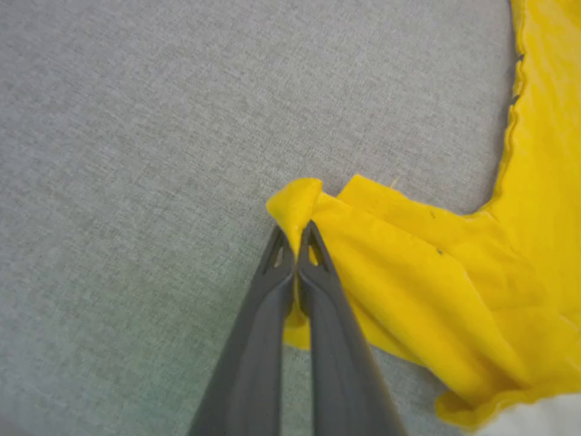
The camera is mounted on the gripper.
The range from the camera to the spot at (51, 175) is 11.3 cm.
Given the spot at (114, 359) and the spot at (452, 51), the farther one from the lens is the spot at (452, 51).
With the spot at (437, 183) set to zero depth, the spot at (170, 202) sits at -2.4 cm.
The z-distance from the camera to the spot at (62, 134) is 11.7 cm.
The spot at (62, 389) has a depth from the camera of 10.4 cm.
